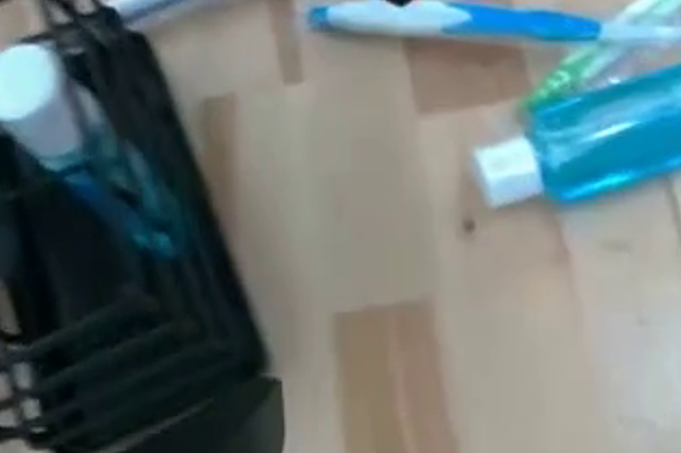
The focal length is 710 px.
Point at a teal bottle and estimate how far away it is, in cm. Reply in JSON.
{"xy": [610, 137], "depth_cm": 24.8}
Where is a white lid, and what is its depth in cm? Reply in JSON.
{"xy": [504, 163], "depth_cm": 24.7}
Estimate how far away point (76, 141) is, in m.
0.189
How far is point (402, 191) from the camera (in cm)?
27.0
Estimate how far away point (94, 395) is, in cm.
24.1
